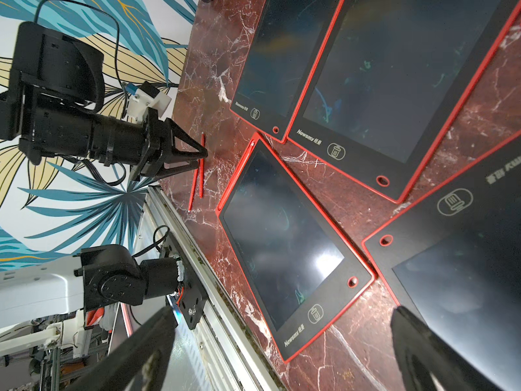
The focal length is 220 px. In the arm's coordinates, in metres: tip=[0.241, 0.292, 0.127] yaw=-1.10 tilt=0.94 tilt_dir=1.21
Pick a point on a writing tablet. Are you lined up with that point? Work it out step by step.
Writing tablet: pixel (409, 53)
Spot straight below the gripper: (378, 279)
Gap right in the picture ≈ 0.038 m
Gap up in the picture ≈ 0.168 m
Picture right, in the arm's axes = (cos(yaw), sin(yaw)) = (cos(-1.10), sin(-1.10)) = (0.454, -0.891)
Picture up, in the arm's axes = (-sin(yaw), cos(yaw)) = (0.891, 0.454)
Move = gap right * picture right + gap up * picture up = 0.038 * (0.454, -0.891) + 0.168 * (0.891, 0.454) = (0.167, 0.042) m
Target = tip + move = (0.241, 0.292) + (0.167, 0.042) = (0.408, 0.334) m
Length of the move = sqrt(0.167^2 + 0.042^2) = 0.172 m
Lined up (within 0.02 m)? 0.172 >= 0.02, so no
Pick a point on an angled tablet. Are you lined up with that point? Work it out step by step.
Angled tablet: pixel (307, 272)
Spot straight below the gripper: (378, 279)
Gap right in the picture ≈ -0.072 m
Gap up in the picture ≈ -0.002 m
Picture right, in the arm's axes = (cos(yaw), sin(yaw)) = (cos(-1.10), sin(-1.10)) = (0.454, -0.891)
Picture up, in the arm's axes = (-sin(yaw), cos(yaw)) = (0.891, 0.454)
Move = gap right * picture right + gap up * picture up = -0.072 * (0.454, -0.891) + (-0.002) * (0.891, 0.454) = (-0.034, 0.063) m
Target = tip + move = (0.241, 0.292) + (-0.034, 0.063) = (0.207, 0.355) m
Length of the move = sqrt((-0.034)^2 + 0.063^2) = 0.072 m
Lined up (within 0.02 m)? 0.072 >= 0.02, so no
